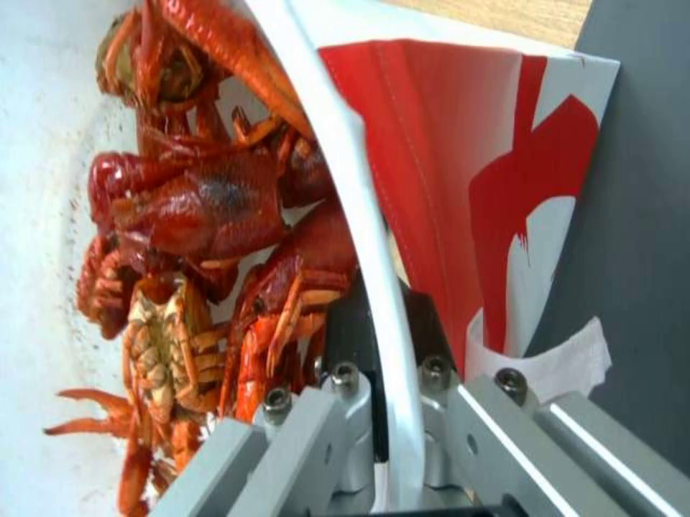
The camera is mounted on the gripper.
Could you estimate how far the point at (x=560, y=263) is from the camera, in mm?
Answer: I'd estimate 338 millimetres.
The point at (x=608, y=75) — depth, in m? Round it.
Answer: It's 0.28 metres away.
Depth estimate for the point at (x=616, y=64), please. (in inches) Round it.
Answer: Estimated at 11 inches.
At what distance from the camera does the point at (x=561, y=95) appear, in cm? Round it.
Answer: 23 centimetres or so.
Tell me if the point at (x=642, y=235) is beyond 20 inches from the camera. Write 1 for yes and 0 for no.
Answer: 0
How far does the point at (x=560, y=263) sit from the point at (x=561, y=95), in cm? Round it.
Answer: Roughly 15 centimetres.
